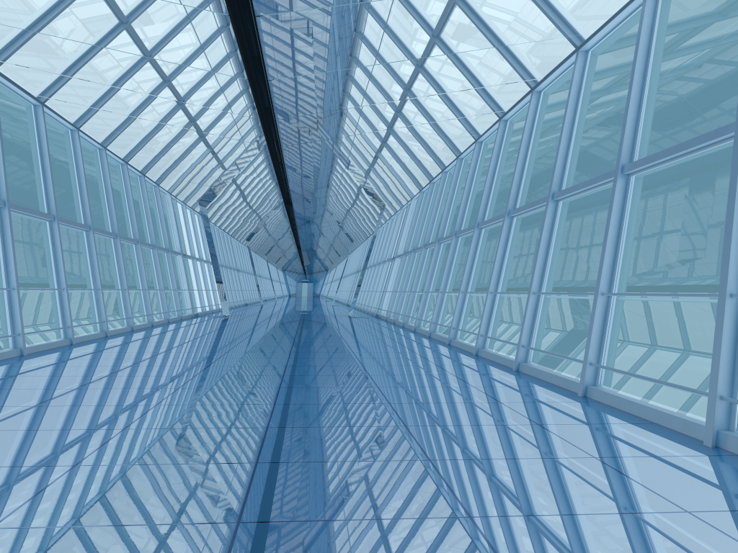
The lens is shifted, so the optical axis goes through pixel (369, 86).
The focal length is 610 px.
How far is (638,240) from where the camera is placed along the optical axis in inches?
1315

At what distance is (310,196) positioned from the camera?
736 inches

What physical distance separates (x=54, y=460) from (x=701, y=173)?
4225 centimetres

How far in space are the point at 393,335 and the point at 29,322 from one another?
2027 cm

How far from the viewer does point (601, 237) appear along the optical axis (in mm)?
31356

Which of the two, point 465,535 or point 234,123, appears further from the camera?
point 234,123

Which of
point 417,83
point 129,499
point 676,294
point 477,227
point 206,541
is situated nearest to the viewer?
point 206,541

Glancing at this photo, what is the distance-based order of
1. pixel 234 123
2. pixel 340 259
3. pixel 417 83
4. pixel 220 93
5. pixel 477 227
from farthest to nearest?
pixel 340 259 → pixel 477 227 → pixel 234 123 → pixel 417 83 → pixel 220 93

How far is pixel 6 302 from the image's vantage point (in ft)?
143

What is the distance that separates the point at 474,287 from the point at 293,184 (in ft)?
36.9

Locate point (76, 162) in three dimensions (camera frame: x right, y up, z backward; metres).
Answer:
(-6.66, -1.73, -13.91)

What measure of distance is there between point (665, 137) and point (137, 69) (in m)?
37.7

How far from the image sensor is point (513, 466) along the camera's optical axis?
3.49 m

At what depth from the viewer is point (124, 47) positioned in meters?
7.78

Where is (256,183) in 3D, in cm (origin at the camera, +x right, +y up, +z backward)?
(-302, -261, -1644)

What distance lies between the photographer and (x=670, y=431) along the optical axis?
439cm

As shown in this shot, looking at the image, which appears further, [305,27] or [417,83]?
[417,83]

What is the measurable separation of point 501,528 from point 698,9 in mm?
49535

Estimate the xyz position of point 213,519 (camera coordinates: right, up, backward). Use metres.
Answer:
(-0.67, -1.88, -2.64)

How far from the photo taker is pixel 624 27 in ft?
140

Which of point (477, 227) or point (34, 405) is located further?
point (477, 227)

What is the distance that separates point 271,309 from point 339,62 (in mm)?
26535

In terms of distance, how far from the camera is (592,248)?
30411mm
